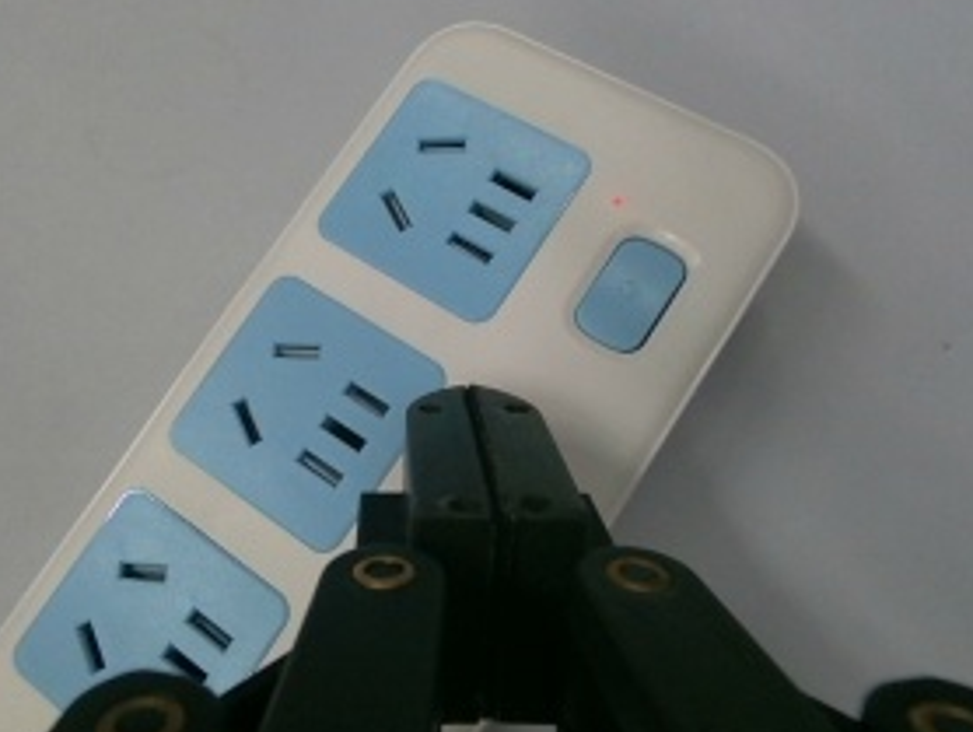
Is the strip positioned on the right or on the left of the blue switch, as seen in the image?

Left.

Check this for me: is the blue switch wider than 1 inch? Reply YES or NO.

NO.

